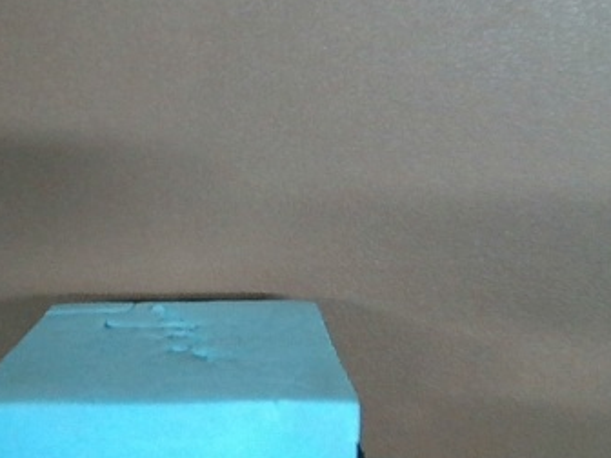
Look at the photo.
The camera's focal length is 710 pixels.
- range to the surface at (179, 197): 174 mm
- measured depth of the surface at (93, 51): 164 mm
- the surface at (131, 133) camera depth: 169 mm
